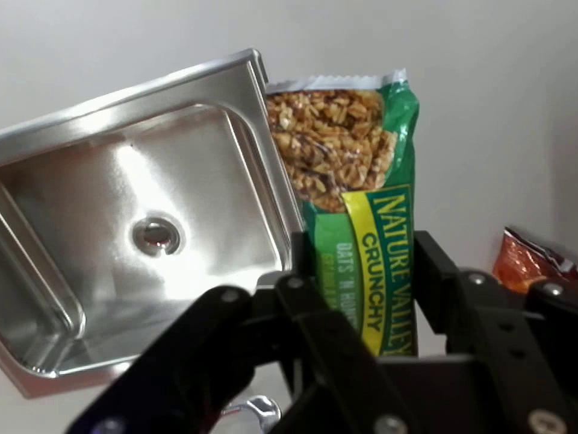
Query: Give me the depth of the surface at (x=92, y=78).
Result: approx. 42.8 cm
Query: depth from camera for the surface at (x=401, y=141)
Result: approx. 14.2 cm
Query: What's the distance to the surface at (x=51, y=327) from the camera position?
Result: approx. 65.7 cm
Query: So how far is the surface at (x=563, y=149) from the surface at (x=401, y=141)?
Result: approx. 39.2 cm
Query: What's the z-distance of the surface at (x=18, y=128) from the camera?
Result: approx. 45.0 cm
